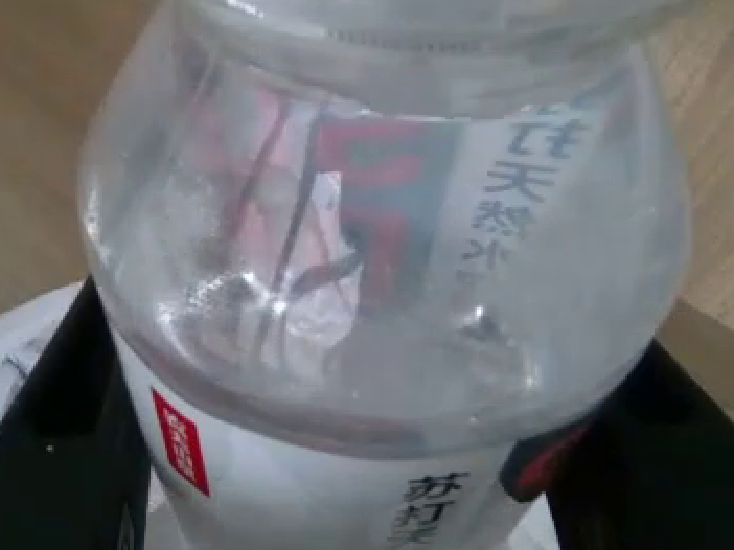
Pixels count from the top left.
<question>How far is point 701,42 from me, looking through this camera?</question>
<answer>301 millimeters</answer>
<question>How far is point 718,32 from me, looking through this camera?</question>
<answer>296 millimeters</answer>
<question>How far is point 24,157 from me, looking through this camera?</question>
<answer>364 millimeters</answer>
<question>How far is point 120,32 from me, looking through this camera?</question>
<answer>445 millimeters</answer>
